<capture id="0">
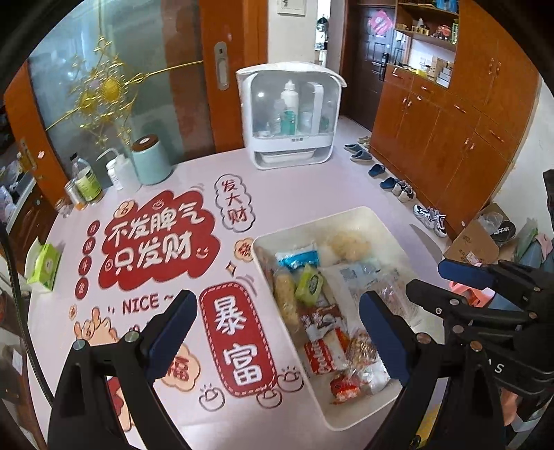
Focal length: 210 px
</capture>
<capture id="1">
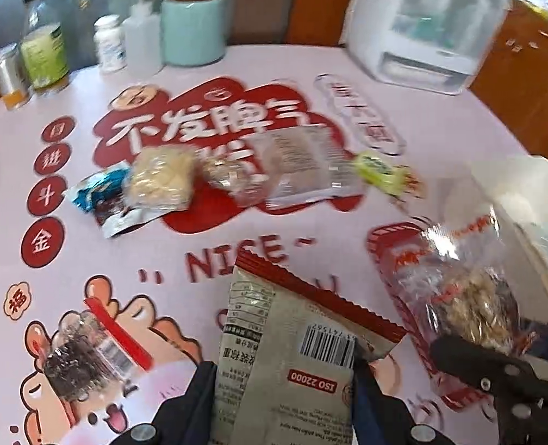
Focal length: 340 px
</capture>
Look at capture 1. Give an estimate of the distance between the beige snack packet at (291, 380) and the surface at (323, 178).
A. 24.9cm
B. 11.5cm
A

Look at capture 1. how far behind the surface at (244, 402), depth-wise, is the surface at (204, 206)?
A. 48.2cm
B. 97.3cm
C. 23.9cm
C

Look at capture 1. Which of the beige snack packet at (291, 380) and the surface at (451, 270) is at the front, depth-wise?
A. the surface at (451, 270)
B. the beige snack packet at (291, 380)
B

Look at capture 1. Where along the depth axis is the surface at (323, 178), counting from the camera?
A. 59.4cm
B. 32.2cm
B

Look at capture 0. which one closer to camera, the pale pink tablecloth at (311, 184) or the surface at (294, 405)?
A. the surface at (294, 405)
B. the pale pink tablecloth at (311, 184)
A

